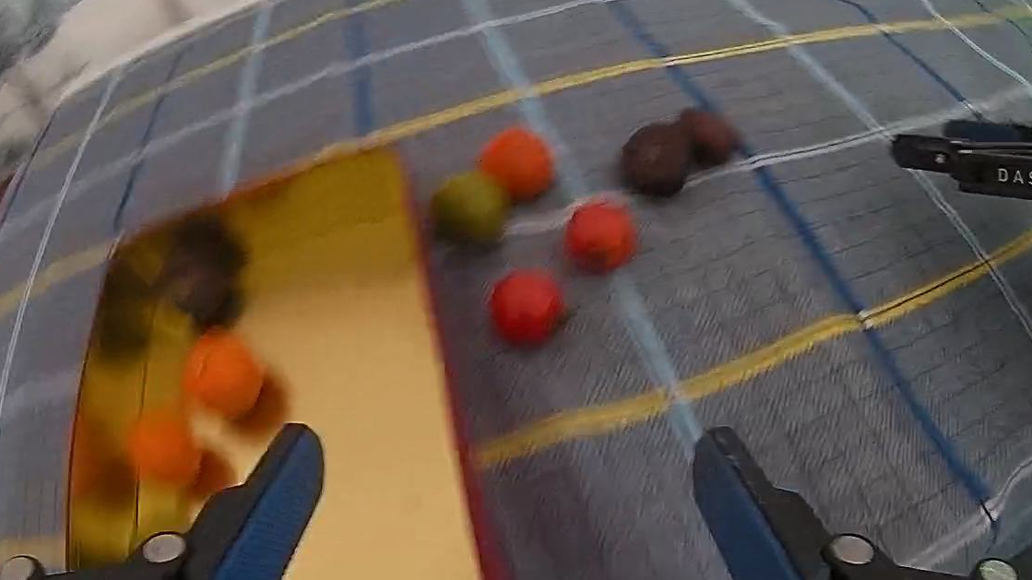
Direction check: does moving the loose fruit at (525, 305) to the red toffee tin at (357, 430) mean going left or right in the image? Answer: left
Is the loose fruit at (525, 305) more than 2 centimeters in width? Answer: yep
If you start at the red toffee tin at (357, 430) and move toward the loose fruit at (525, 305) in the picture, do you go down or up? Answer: up
